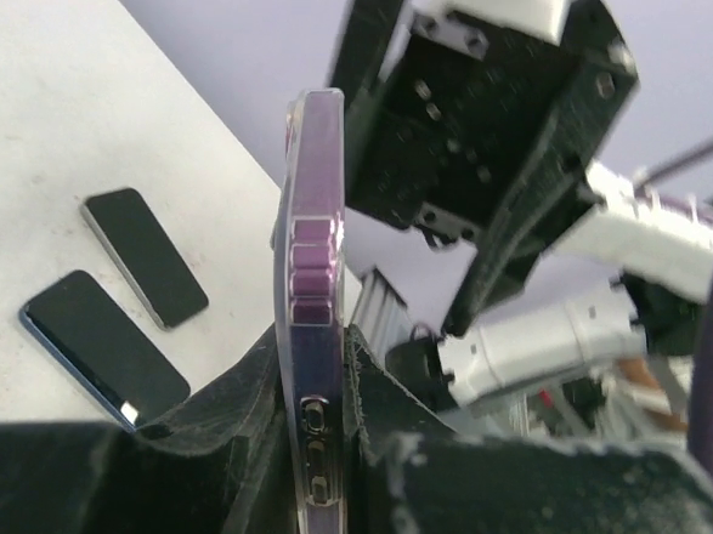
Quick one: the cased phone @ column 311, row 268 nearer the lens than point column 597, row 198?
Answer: yes
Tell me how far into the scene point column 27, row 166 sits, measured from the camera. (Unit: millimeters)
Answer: 451
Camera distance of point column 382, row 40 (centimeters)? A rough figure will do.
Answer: 21
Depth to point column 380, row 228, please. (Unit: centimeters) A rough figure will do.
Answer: 85
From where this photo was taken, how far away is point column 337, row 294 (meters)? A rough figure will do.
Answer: 0.08
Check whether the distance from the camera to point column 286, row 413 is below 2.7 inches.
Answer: no
